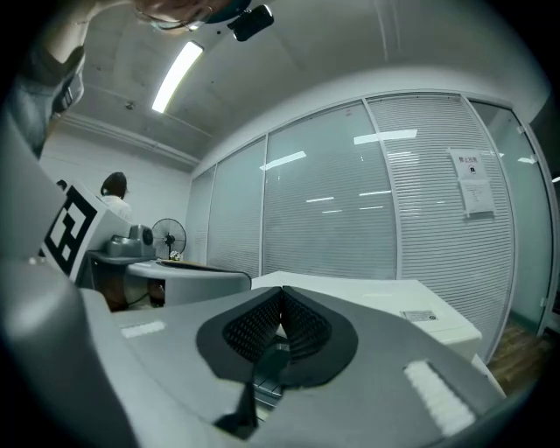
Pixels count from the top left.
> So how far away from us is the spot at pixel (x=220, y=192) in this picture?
about 1.8 meters
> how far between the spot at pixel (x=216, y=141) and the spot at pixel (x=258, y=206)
about 1.9 meters
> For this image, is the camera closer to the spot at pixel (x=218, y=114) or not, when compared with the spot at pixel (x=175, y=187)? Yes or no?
yes
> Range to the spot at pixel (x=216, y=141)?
about 2.1 meters
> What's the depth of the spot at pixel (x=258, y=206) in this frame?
about 1.3 meters
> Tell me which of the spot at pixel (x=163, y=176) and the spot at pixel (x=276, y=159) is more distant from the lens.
the spot at pixel (x=163, y=176)
